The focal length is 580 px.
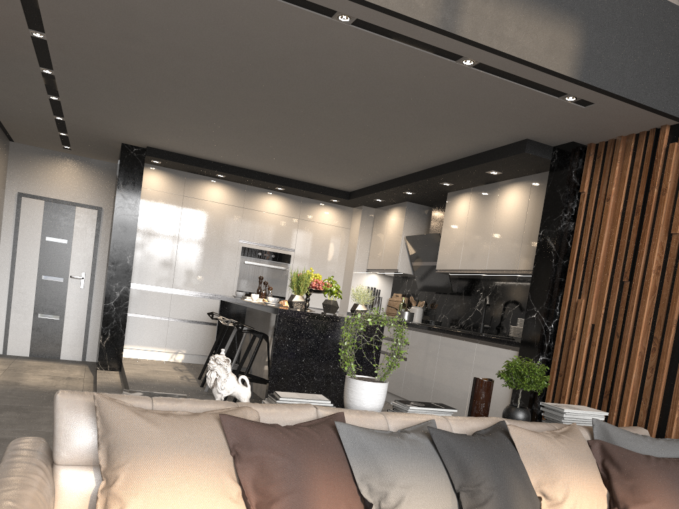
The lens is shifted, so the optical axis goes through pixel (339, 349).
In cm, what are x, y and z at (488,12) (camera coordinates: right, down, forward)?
(75, -169, 292)

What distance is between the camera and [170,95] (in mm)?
4465

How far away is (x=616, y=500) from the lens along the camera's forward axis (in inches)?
101

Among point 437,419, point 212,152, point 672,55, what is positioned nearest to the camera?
point 437,419

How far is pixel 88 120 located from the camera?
557 cm

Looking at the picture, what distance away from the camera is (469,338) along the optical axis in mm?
5145

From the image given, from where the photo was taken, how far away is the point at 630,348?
3744 mm

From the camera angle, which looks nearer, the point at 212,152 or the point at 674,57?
the point at 674,57

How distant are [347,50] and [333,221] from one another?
14.9ft

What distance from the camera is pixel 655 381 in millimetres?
3557

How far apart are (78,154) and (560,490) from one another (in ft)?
23.6

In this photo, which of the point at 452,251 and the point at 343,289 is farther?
the point at 343,289

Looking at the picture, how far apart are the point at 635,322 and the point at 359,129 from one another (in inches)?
99.3

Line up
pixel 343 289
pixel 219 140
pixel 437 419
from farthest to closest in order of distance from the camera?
pixel 343 289
pixel 219 140
pixel 437 419

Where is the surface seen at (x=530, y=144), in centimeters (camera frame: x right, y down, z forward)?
(142, -152, 430)

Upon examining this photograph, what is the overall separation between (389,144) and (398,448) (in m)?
3.47

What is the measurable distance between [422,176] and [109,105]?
289 cm

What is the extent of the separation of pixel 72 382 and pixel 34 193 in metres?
2.71

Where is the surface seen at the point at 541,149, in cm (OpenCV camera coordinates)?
(151, -149, 434)

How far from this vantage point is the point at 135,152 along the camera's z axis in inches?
252

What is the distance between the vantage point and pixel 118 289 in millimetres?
6523

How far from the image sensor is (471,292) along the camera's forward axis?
6.20 meters

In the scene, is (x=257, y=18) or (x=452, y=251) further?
(x=452, y=251)
